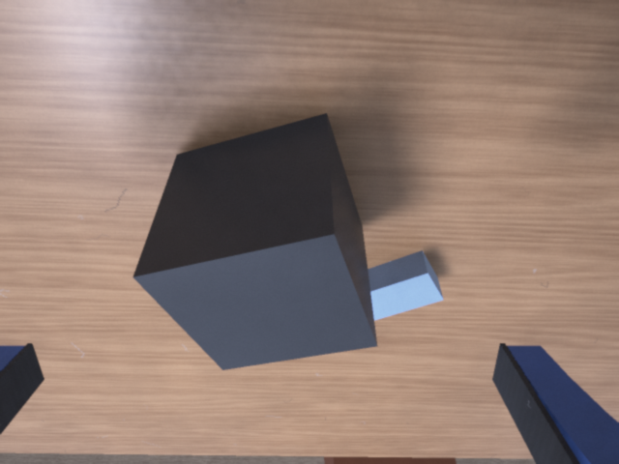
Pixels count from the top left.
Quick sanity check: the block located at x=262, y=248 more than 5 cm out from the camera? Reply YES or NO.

YES

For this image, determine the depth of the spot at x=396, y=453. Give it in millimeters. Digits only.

289

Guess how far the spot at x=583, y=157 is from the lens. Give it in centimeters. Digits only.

11.6

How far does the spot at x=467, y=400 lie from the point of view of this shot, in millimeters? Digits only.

228

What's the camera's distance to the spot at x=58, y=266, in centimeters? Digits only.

14.8

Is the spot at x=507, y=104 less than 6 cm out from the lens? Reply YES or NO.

NO

